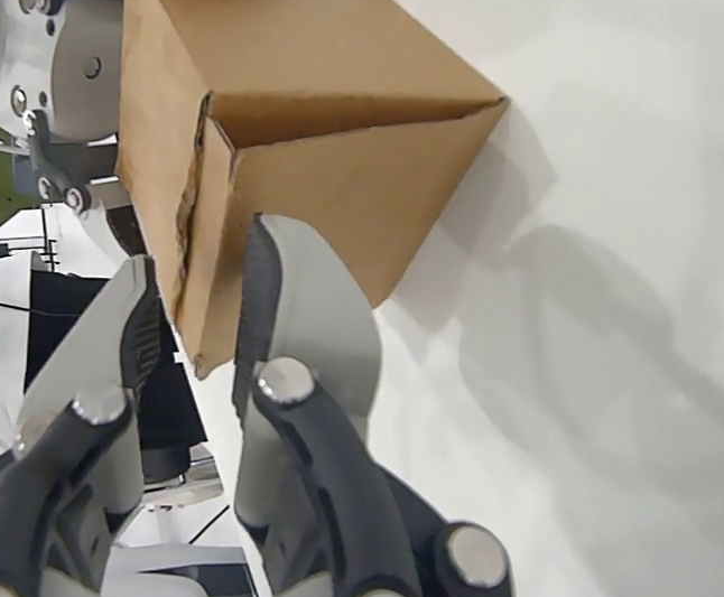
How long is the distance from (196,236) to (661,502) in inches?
4.58

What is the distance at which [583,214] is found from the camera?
13.0 cm

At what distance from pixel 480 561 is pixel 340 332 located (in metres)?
0.039

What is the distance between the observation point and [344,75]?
0.123 meters

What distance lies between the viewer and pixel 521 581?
16.5 cm

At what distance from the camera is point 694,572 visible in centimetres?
12.4

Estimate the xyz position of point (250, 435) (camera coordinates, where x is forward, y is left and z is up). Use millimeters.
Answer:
(84, 17, -21)

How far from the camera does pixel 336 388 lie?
0.308ft

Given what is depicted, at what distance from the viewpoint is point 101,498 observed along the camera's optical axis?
7.3cm

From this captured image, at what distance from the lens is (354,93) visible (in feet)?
0.390

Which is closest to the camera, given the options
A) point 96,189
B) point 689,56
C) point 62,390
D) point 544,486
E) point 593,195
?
point 62,390

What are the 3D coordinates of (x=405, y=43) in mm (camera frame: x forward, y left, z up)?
(145, -12, 70)

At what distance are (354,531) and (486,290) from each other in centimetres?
10.1

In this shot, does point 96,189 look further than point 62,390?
Yes

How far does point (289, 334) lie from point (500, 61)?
94mm

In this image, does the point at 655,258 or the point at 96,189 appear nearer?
the point at 655,258

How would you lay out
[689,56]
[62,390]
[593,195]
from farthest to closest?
[593,195] → [689,56] → [62,390]

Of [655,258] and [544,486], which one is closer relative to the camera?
[655,258]

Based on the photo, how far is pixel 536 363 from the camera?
0.149 meters

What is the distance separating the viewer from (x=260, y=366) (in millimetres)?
87

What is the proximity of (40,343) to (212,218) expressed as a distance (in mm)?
748

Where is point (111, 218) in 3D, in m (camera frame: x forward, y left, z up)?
(0.182, 0.091, 0.030)

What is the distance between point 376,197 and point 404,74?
0.031 m
